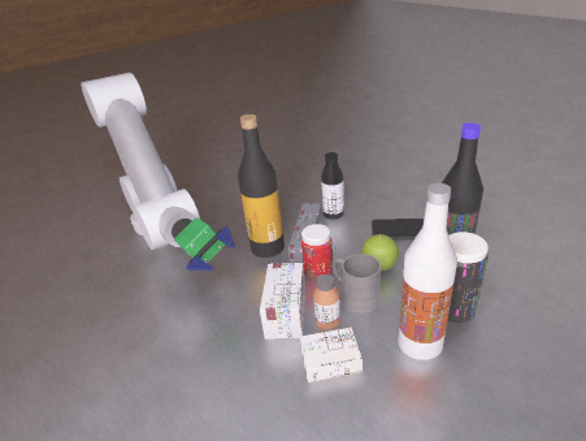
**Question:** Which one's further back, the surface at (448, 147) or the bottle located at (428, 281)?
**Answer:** the surface at (448, 147)

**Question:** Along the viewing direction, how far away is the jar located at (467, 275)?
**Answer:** 707 mm

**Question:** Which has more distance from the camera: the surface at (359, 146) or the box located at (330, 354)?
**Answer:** the surface at (359, 146)

